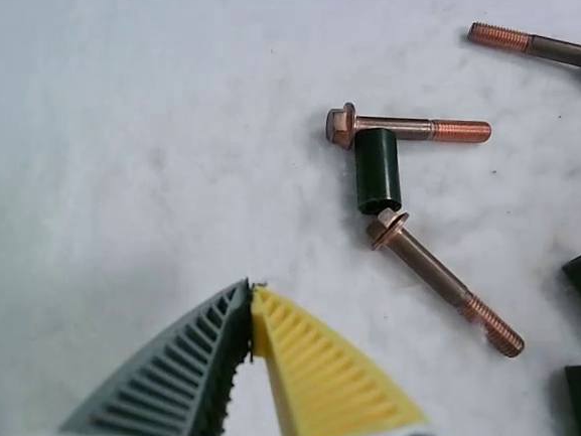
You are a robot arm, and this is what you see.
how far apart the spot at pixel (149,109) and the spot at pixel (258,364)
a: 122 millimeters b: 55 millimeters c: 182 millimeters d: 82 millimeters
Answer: a: 122 millimeters
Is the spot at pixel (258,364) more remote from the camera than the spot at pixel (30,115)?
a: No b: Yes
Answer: a: No
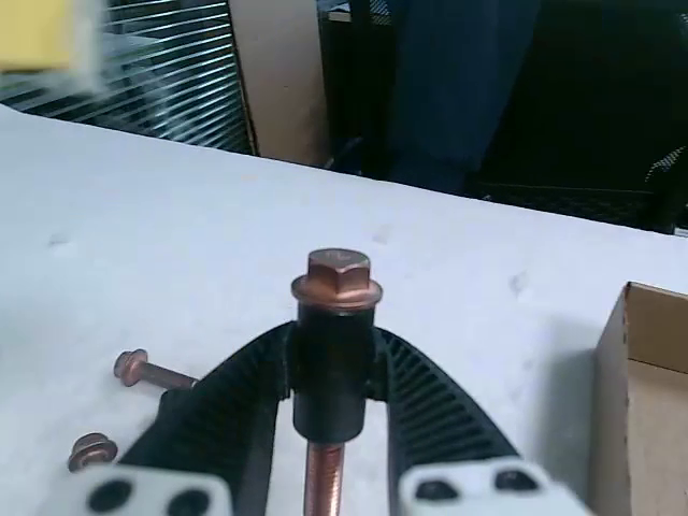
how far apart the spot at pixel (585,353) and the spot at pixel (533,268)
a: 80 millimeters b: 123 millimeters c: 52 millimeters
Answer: a: 80 millimeters
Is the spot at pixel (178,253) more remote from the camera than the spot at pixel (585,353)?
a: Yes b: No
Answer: a: Yes
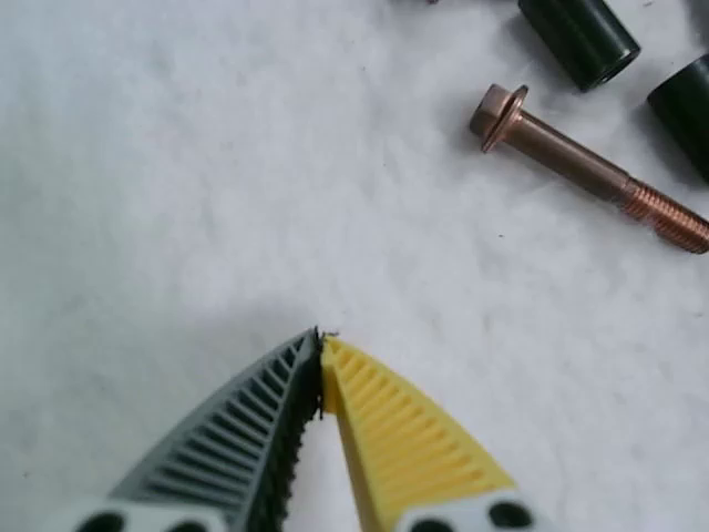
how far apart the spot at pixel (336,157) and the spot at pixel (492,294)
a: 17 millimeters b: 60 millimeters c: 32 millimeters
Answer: b: 60 millimeters
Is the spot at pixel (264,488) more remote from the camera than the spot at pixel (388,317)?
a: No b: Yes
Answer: a: No
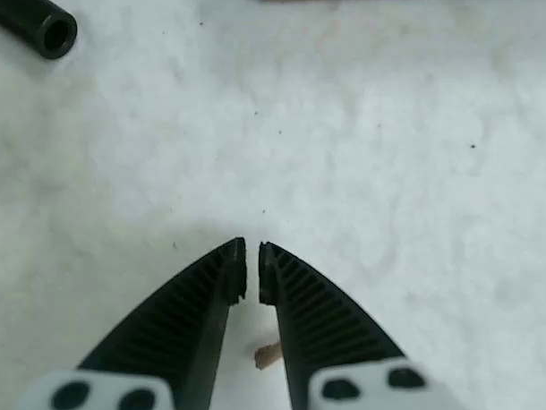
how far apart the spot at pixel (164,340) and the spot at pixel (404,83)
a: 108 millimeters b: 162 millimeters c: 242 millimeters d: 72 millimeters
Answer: a: 108 millimeters
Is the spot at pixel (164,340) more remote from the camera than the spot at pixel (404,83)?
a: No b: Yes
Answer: a: No
